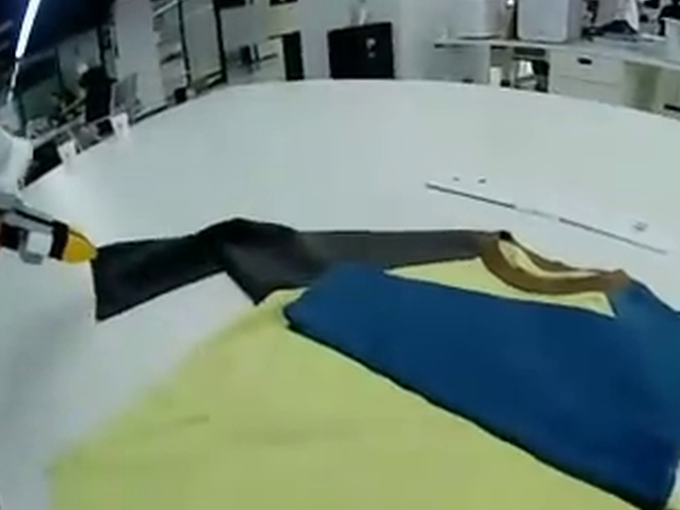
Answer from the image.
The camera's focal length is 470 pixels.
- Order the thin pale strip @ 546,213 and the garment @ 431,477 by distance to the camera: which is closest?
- the garment
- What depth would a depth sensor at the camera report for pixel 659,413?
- approx. 20.7 centimeters
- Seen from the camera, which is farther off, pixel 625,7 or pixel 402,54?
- pixel 625,7
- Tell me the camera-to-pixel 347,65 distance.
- approx. 273.0 centimeters
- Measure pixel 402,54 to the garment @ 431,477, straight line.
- approx. 281.0 centimeters
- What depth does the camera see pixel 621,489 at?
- approx. 17.9 centimeters
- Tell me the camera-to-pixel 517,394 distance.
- approx. 25.2 centimeters
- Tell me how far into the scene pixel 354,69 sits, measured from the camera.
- approx. 271.5 centimeters
